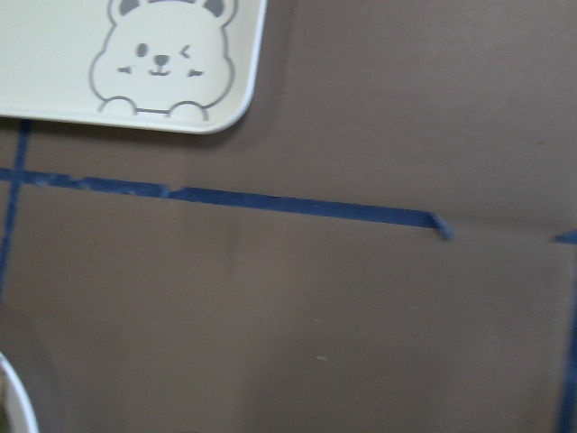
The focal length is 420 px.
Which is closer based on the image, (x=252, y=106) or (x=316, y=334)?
(x=316, y=334)

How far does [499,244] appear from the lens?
0.251 meters

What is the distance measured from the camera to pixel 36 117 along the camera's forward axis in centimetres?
30.9

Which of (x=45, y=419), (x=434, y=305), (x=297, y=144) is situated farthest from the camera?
(x=45, y=419)

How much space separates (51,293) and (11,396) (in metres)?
0.072

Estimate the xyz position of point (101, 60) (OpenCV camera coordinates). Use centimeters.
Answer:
(-14.2, -11.7, 31.5)

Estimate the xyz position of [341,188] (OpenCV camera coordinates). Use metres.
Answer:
(0.034, -0.017, 0.273)

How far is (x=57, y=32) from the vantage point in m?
0.326

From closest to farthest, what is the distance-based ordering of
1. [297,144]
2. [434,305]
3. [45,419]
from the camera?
[434,305]
[297,144]
[45,419]

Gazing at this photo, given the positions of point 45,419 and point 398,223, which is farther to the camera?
point 45,419

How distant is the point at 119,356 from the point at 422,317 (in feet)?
0.686

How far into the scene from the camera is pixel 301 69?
11.20 inches

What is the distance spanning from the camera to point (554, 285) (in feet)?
0.799

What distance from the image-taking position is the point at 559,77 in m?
0.251

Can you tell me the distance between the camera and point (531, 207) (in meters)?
0.249

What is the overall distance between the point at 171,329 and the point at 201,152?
4.92 inches

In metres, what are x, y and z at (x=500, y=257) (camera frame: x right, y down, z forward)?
(0.127, 0.025, 0.251)

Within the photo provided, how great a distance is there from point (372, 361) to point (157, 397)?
14.9 cm

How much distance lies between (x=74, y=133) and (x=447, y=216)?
0.275m

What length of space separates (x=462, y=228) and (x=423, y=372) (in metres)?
0.091

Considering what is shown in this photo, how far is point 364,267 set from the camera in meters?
0.266

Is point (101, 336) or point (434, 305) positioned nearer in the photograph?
point (434, 305)

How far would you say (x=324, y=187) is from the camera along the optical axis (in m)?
0.275
